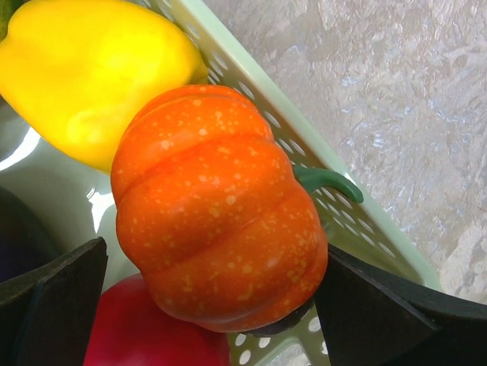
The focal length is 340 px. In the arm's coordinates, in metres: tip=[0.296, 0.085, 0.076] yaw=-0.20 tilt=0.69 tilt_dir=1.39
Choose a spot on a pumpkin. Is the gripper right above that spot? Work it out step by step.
Pumpkin: at (223, 240)
Where the gripper would land: (205, 255)
Gap right in the picture ~ 0.006 m
Gap up in the picture ~ 0.021 m
Picture right, in the arm's axes = (cos(yaw), sin(yaw)) = (cos(-0.20), sin(-0.20)) = (0.980, -0.199)
Picture up, in the arm's axes = (-sin(yaw), cos(yaw)) = (0.199, 0.980)
Move = gap right * picture right + gap up * picture up = 0.006 * (0.980, -0.199) + 0.021 * (0.199, 0.980) = (0.010, 0.019) m
New position = tip + move = (0.296, 0.085) + (0.010, 0.019) = (0.306, 0.104) m
Length of the move = sqrt(0.010**2 + 0.019**2) = 0.021 m
Lined up (within 0.02 m)? 0.021 >= 0.02, so no
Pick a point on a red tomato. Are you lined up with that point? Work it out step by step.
Red tomato: at (146, 345)
Where the gripper would land: (205, 255)
Gap right in the picture ~ -0.024 m
Gap up in the picture ~ -0.037 m
Picture right, in the arm's axes = (cos(yaw), sin(yaw)) = (cos(-0.20), sin(-0.20)) = (0.980, -0.199)
Picture up, in the arm's axes = (-sin(yaw), cos(yaw)) = (0.199, 0.980)
Move = gap right * picture right + gap up * picture up = -0.024 * (0.980, -0.199) + (-0.037) * (0.199, 0.980) = (-0.031, -0.031) m
New position = tip + move = (0.296, 0.085) + (-0.031, -0.031) = (0.265, 0.054) m
Length of the move = sqrt((-0.031)**2 + (-0.031)**2) = 0.044 m
Lined up (within 0.02 m)? 0.044 >= 0.02, so no
